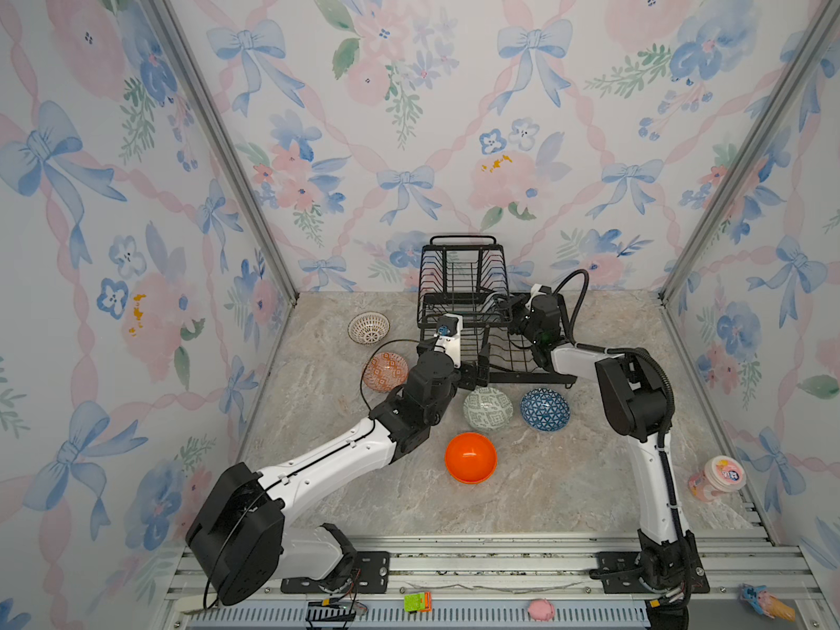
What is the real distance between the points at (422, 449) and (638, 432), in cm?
48.5
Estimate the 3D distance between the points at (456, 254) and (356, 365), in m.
0.429
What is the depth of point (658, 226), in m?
1.072
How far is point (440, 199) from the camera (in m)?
1.013
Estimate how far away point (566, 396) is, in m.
1.007
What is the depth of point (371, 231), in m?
1.091
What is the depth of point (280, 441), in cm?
92.9
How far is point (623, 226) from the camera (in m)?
1.071
